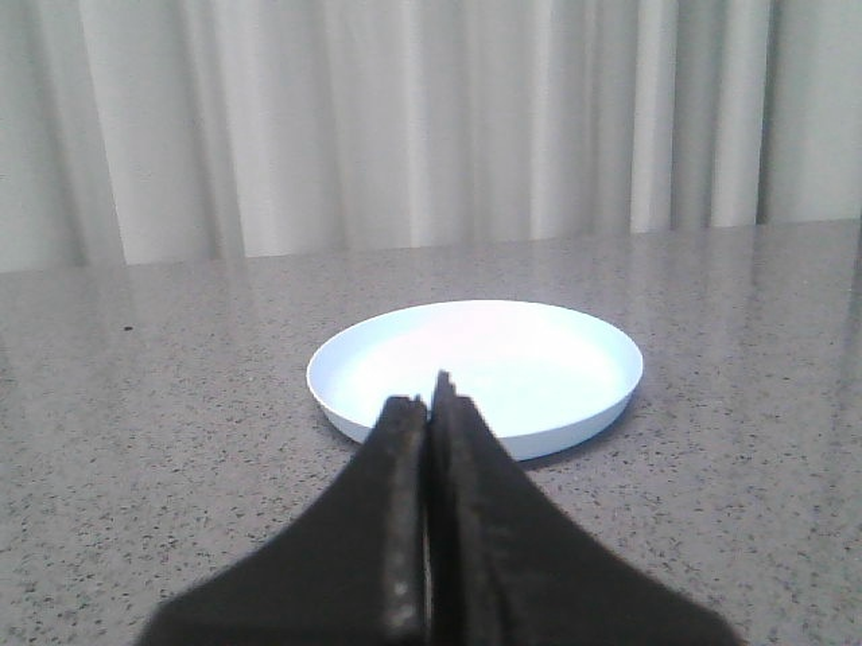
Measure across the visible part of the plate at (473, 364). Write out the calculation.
Real size ~ 17.9 cm
Edge pixels: (313, 356), (633, 395)
Size in pixels = sqrt((633 - 313)**2 + (395 - 356)**2) = 322 px
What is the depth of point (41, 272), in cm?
71.2
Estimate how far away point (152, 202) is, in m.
0.69
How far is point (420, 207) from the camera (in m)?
0.70
